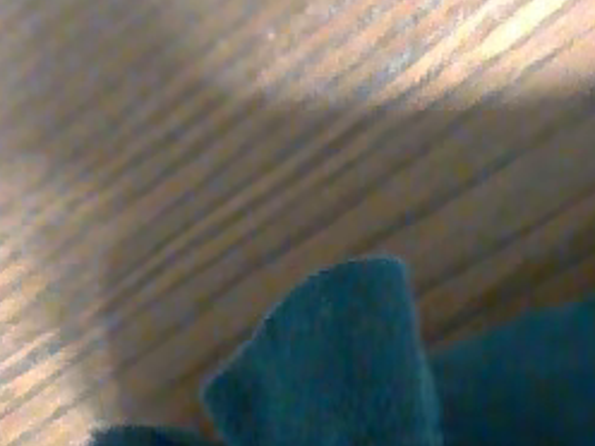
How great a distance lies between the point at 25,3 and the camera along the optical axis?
20.9 centimetres

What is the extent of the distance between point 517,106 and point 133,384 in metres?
0.123

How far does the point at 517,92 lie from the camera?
7.79 inches

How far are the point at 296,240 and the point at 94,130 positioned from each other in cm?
5.8

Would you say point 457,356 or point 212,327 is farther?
point 212,327

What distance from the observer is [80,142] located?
0.208m

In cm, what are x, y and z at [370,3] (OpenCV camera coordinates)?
(1.9, -5.5, 20.1)

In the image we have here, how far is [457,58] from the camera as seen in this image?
199mm

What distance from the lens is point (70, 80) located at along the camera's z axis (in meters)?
0.208

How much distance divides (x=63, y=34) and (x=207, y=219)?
0.190 ft

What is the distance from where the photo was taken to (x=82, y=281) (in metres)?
0.209

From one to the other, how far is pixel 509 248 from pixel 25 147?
12.6 centimetres

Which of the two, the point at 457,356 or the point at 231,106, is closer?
the point at 457,356

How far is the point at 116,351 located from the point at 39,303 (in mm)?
23

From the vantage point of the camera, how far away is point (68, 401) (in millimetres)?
210

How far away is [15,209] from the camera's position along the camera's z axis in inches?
8.27

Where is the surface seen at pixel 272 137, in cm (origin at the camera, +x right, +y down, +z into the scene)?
(-0.6, -2.1, 20.4)

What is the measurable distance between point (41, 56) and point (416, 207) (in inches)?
3.98

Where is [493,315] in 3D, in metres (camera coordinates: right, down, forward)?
(0.052, 0.024, 0.200)

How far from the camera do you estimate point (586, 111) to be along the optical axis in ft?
0.644
